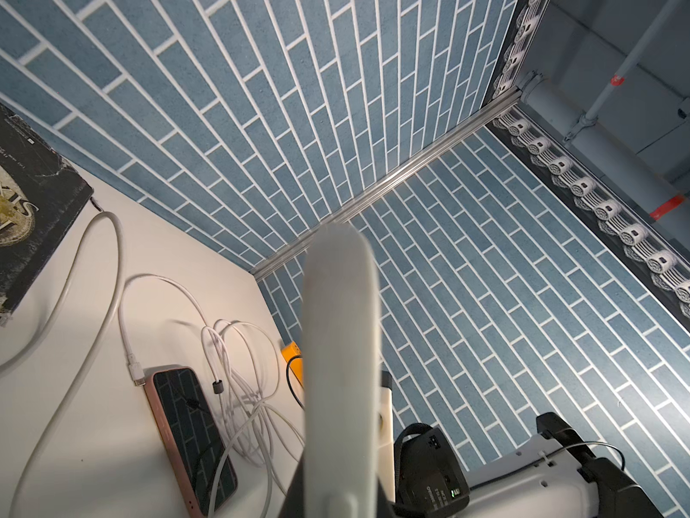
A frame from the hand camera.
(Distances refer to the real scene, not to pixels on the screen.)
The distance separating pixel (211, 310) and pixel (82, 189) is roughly 9.7 inches.
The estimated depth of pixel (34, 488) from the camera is 6.6 inches.
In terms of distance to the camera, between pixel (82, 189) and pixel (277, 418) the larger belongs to pixel (277, 418).
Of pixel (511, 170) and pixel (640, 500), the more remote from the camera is pixel (511, 170).
